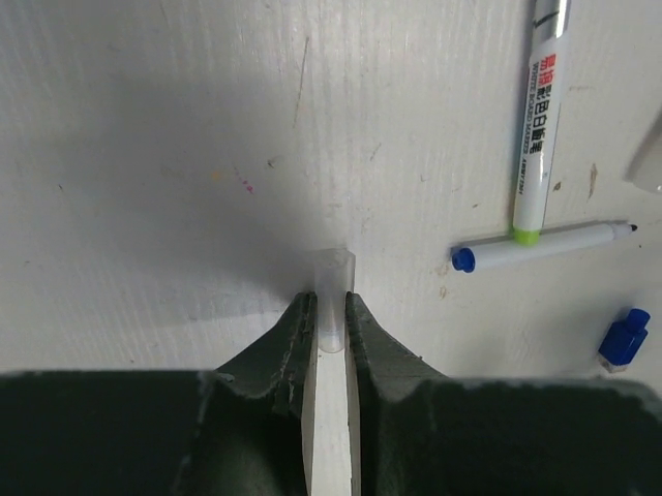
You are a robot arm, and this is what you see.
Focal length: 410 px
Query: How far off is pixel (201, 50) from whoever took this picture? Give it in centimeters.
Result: 10.0 cm.
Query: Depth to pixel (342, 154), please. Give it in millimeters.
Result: 125 mm.
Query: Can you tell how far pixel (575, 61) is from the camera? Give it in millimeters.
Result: 129 mm.
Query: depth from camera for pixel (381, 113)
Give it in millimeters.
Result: 121 mm.
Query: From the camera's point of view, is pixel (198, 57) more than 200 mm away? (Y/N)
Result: N.
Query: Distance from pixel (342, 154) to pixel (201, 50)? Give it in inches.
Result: 1.9 in.
